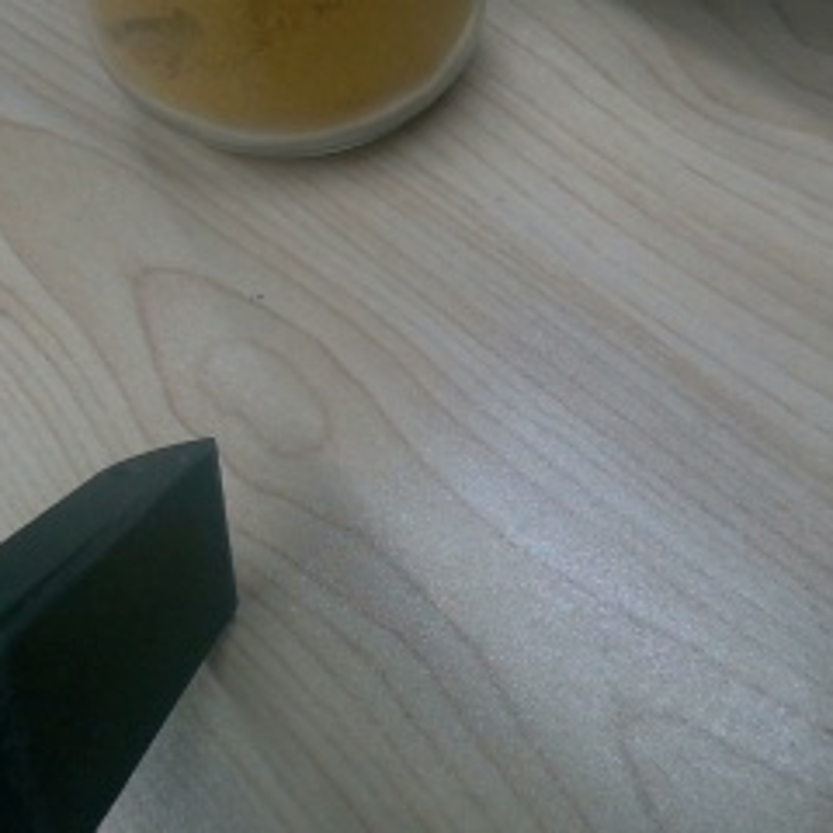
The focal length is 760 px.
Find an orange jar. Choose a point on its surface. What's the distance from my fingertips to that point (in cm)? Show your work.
Where the fingertips would meet: pixel (586, 461), depth ~ 11.2 cm
Orange jar: pixel (279, 78), depth ~ 10.1 cm
Forward = object depth - fingertip depth = 10.1 - 11.2 = -1.1 cm
Right of the fingertips ~ -4.2 cm
Down from the fingertips ~ -5.2 cm
Total distance = sqrt(forward**2 + right**2 + down**2) = sqrt((-1.1)**2 + (-4.2)**2 + (-5.2)**2) = 6.8 cm
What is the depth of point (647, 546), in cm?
8.9
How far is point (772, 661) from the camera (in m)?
0.08
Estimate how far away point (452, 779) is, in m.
0.08
